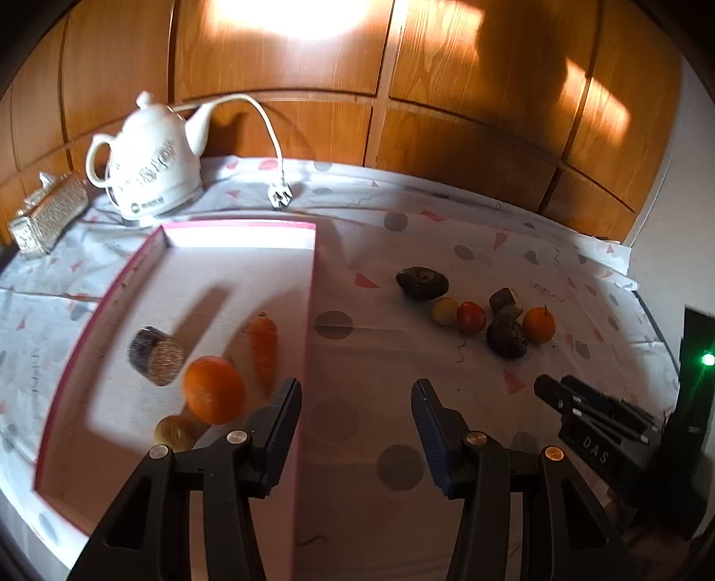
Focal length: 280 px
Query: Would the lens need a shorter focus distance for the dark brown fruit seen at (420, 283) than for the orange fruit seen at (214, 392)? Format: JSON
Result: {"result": "no"}
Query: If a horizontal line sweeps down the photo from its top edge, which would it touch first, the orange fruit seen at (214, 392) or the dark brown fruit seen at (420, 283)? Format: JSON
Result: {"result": "the dark brown fruit"}
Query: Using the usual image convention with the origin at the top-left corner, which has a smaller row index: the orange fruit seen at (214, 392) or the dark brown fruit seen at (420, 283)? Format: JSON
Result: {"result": "the dark brown fruit"}
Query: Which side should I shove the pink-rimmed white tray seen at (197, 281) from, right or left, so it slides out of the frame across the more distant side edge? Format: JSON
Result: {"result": "left"}
